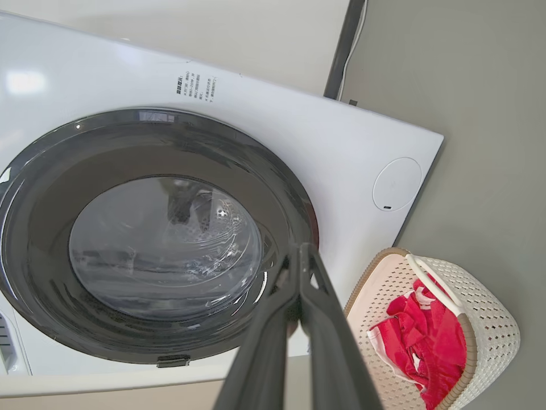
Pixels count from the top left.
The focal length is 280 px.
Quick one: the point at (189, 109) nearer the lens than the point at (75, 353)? Yes
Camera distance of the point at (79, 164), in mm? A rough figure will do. Its depth is about 342 millimetres.
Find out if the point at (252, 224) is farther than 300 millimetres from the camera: Yes
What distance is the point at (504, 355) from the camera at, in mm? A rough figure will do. The depth is 294 millimetres.
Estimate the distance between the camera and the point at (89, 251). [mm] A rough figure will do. The camera is 441 millimetres from the point at (89, 251).
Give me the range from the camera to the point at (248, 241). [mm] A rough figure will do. 481 millimetres from the camera.
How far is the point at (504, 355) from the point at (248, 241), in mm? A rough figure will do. roughly 382 millimetres
